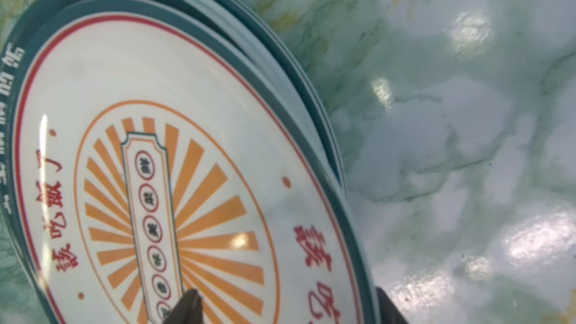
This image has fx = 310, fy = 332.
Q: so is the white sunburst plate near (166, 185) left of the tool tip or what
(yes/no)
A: Yes.
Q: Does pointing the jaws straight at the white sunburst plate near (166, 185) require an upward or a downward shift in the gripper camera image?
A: up
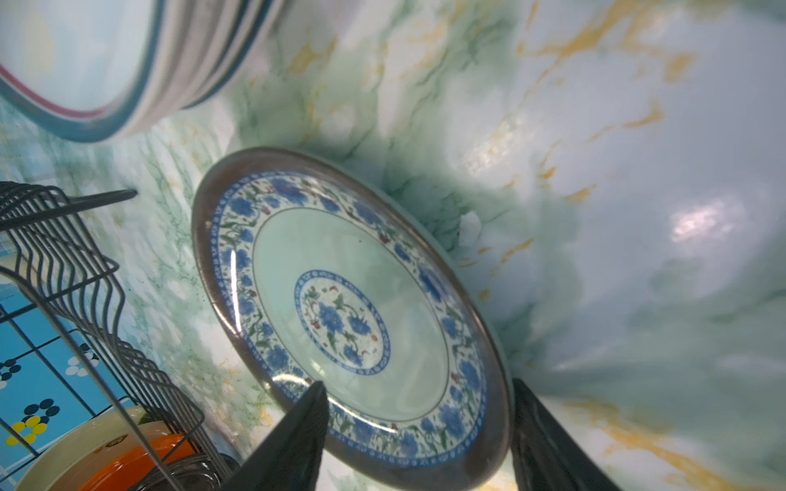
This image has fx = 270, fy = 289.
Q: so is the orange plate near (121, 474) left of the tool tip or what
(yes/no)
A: Yes.
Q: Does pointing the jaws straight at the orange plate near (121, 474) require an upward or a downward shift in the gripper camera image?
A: down
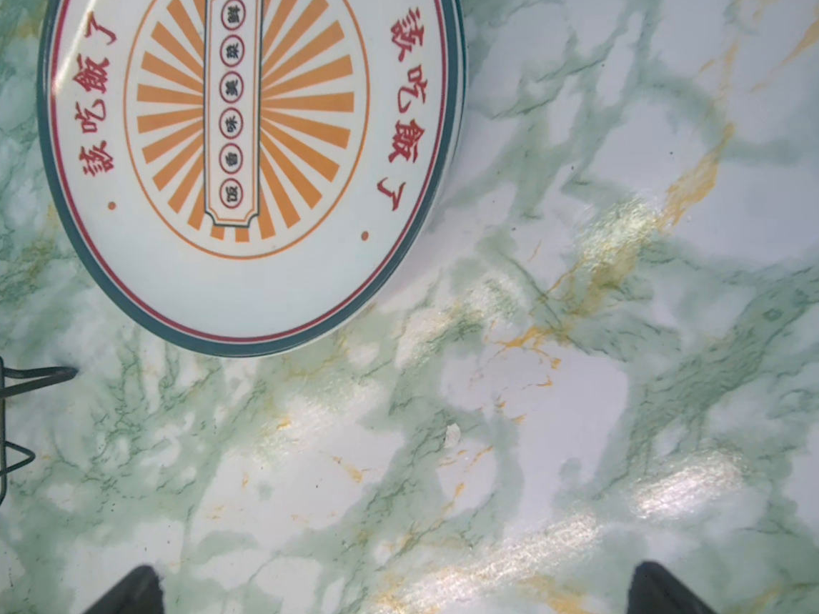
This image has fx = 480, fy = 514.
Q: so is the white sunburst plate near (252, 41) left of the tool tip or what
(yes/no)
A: Yes.
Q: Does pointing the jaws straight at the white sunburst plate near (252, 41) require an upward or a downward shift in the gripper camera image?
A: up
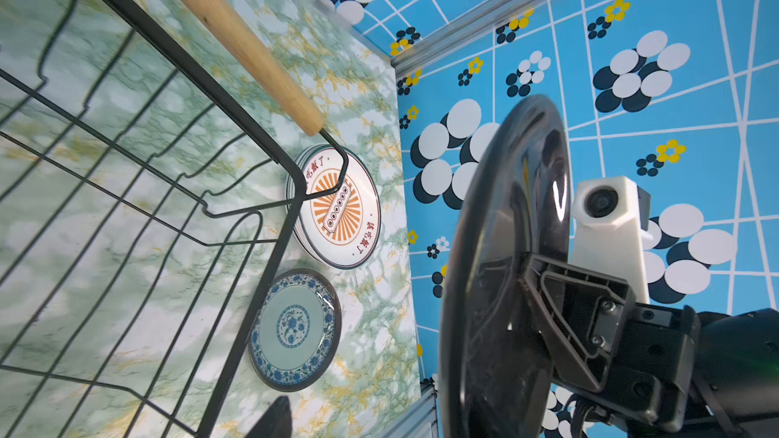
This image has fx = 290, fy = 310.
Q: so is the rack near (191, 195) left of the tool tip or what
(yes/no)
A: Yes.
